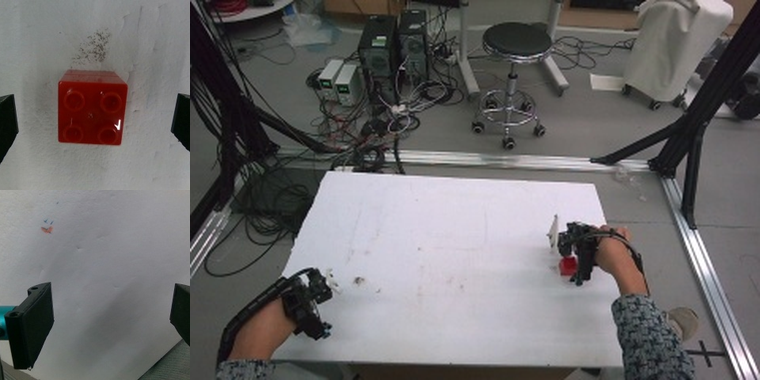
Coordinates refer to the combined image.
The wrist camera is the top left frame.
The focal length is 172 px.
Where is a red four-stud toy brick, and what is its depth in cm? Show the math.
Location: (92, 107)
Edge pixels: (57, 105), (124, 109)
Size in pixels = √((124 − 57)² + (109 − 105)²) = 67 px
Physical size ≈ 3.0 cm
Distance from the camera = focal length × physical size / size in pixels = 172 × 3.0 / 67 = 7.7 cm
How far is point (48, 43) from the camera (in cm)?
11.0
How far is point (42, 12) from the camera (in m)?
0.105
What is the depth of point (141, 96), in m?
0.118
